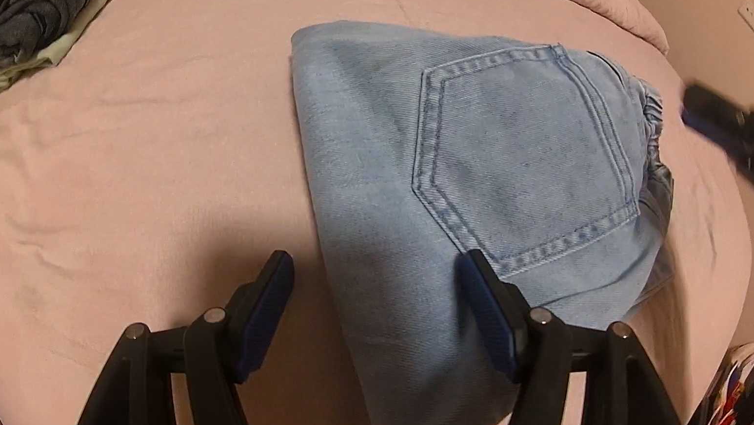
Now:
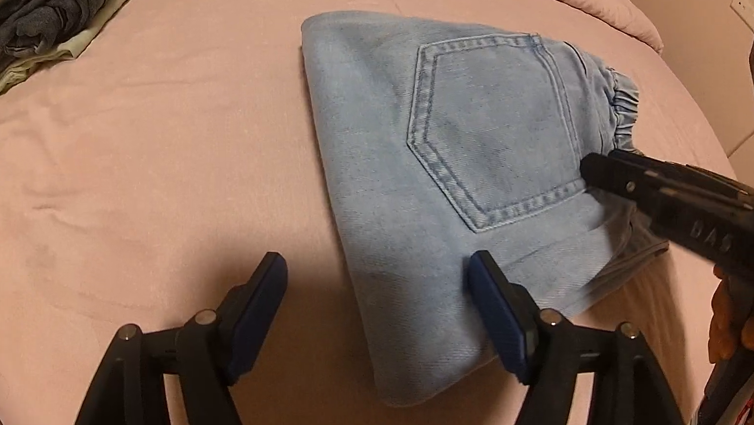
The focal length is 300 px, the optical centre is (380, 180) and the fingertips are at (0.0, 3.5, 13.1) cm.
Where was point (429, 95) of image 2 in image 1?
[437, 130]
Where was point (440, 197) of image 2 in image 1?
[449, 247]
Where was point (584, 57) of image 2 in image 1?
[615, 65]
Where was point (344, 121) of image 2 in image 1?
[340, 170]
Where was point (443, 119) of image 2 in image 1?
[453, 158]
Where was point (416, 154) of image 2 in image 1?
[422, 200]
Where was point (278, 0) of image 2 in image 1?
out of view
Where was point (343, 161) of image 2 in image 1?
[340, 220]
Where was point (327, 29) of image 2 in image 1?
[319, 48]
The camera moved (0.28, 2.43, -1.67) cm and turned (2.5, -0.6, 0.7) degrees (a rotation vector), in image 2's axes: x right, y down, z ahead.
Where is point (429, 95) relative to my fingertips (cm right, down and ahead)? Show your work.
Same point in image 1: (437, 130)
Lens distortion: small
With the camera's turn undone = (437, 130) rotated by (-2.5, 0.6, -0.7) degrees = (439, 143)
Parallax in y = 143 - 95 = 48 px
Pixels from centre = 143 - 180 = -37 px
Depth = (focal length * move down - pixels from centre * move ahead) / parallax = (300 * 2.43 - (-37) * (-1.67)) / 48 = (729 - 61.79) / 48 = 667.21 / 48 = 13.9 cm
Right of the camera = (x - centre x) * depth / focal length = (429 - 380) * 13.9 / 300 = 2.3 cm
Down from the camera = (y - centre y) * depth / focal length = (95 - 180) * 13.9 / 300 = -3.9 cm
Offset = (right, down, depth) - fingertips = (2.3, -3.9, 13.9) - (0.0, 3.5, 13.1) = (2.3, -7.4, 0.8) cm
Would the fingertips close on that exact spot? no
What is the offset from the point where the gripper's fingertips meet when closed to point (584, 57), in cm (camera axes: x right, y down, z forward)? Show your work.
Same point in image 1: (615, 65)
Lens distortion: too large to triangulate
Depth ≈ 14.6 cm
Right of the camera ≈ 12.9 cm
Down from the camera ≈ -7.8 cm
Offset = (right, down, depth) - fingertips = (12.9, -7.8, 14.6) - (0.0, 3.5, 13.1) = (12.9, -11.3, 1.5) cm
Would the fingertips close on that exact spot? no
